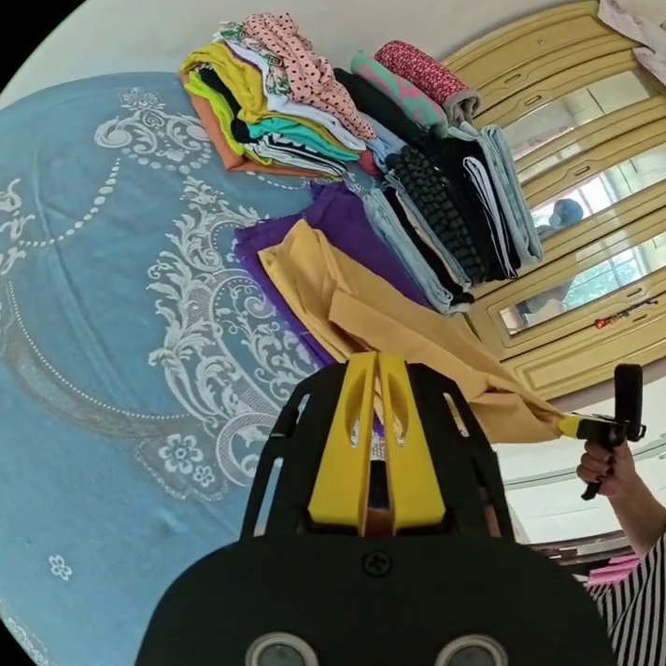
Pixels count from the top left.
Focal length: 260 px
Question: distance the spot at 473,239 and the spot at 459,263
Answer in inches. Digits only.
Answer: 3.4

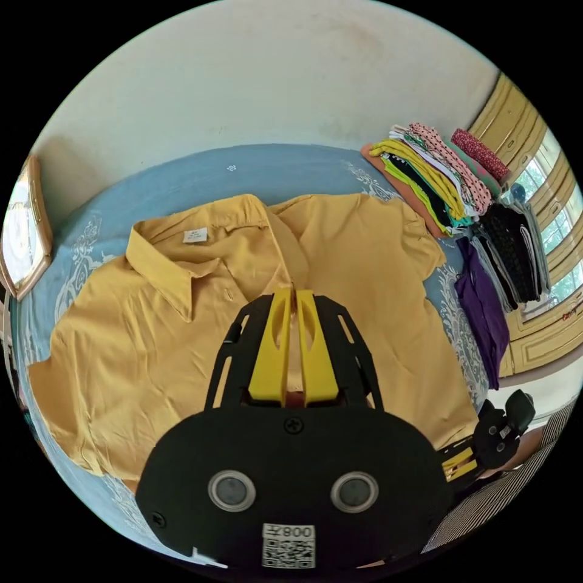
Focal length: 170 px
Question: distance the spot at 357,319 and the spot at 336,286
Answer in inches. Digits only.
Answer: 2.9

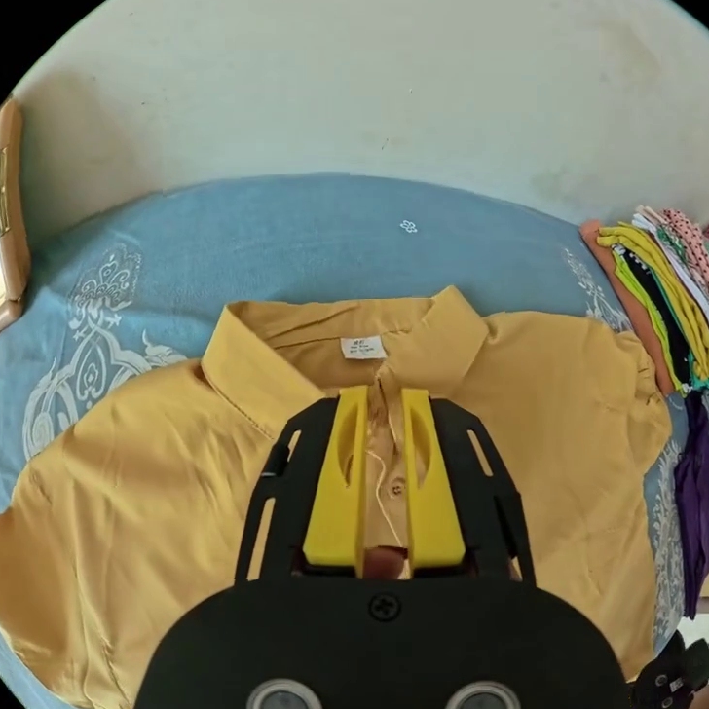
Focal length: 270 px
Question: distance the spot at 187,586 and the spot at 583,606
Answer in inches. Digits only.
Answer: 19.9

